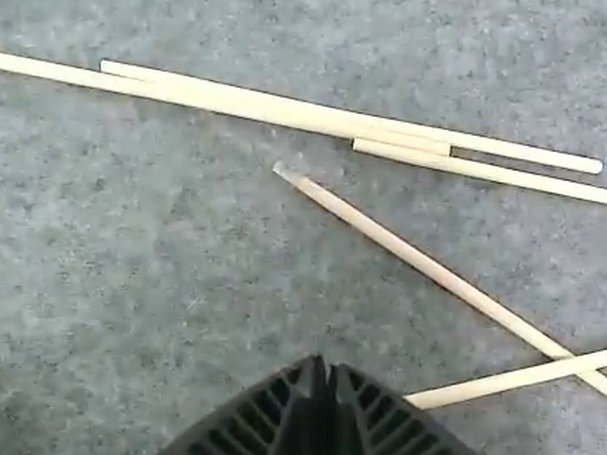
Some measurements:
**Work out how far the spot at pixel <364, 318> is from the spot at pixel <50, 260>. (Unit: centimeters)**
approximately 10.7 centimetres

**In this picture, how far from the camera is the spot at pixel <364, 318>, in centimeters?**
approximately 23.0 centimetres

**Along the viewing direction, how far away is the spot at pixel <129, 133>, in centimeters?**
approximately 25.1 centimetres

**Distance between the spot at pixel <385, 289> and the spot at pixel <604, 226> please
(Unit: centimeters)**
approximately 9.5 centimetres

